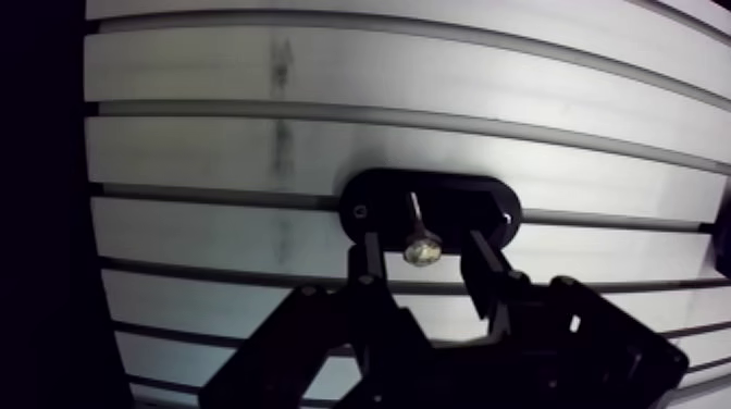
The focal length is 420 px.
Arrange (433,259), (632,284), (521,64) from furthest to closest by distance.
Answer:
1. (632,284)
2. (521,64)
3. (433,259)

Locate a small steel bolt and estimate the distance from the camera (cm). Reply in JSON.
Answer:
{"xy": [421, 238], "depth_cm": 18.0}

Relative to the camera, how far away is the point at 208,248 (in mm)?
237

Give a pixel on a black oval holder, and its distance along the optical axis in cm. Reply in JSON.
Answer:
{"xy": [375, 201], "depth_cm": 21.9}

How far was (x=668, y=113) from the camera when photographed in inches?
8.49

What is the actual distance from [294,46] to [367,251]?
116mm

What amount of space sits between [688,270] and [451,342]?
21.3 cm

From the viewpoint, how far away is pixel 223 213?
23.1cm

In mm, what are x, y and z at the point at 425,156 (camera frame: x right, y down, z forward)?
(41, -29, 224)

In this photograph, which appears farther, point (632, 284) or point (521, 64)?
point (632, 284)

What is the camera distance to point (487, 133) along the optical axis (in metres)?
0.225

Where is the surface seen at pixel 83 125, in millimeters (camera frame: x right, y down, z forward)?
(-162, -50, 212)

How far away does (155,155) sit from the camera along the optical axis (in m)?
0.219

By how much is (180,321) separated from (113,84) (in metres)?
0.155

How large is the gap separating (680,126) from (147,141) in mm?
345

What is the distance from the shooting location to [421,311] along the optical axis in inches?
9.94

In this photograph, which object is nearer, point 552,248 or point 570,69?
point 570,69

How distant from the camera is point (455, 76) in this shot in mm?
210

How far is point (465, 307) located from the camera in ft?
0.830
